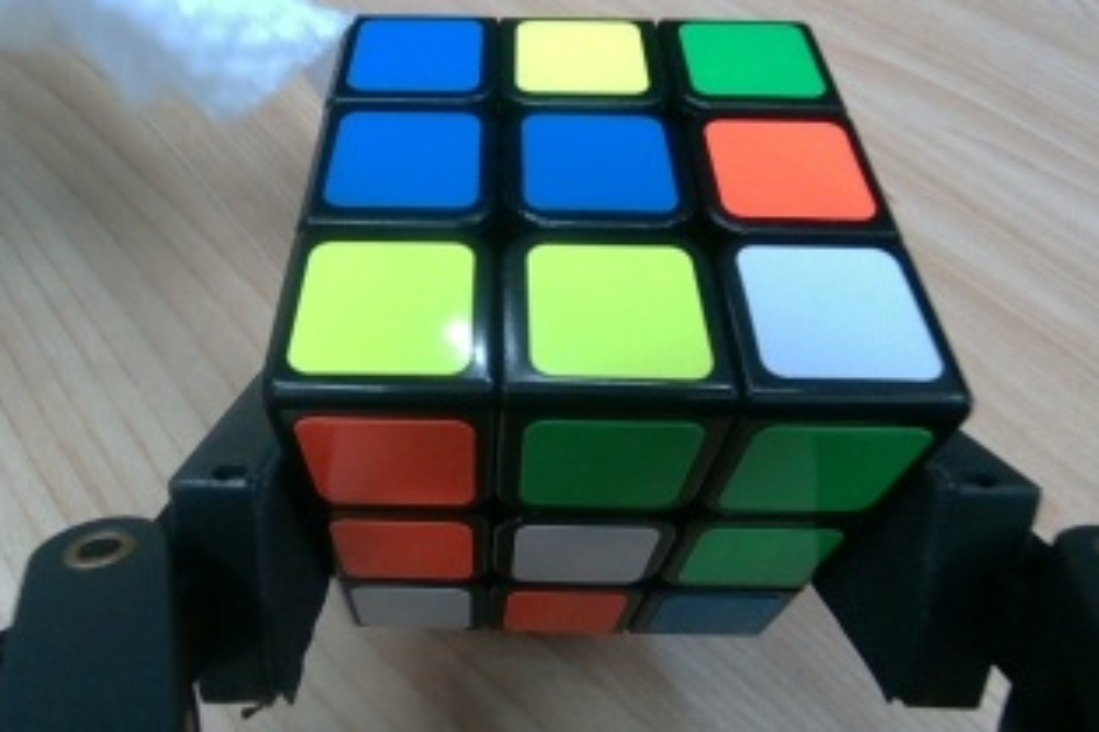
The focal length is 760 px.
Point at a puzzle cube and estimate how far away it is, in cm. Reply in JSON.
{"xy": [586, 302], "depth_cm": 5.7}
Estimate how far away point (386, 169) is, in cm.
6.4
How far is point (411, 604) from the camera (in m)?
0.085
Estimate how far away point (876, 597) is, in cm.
7.2
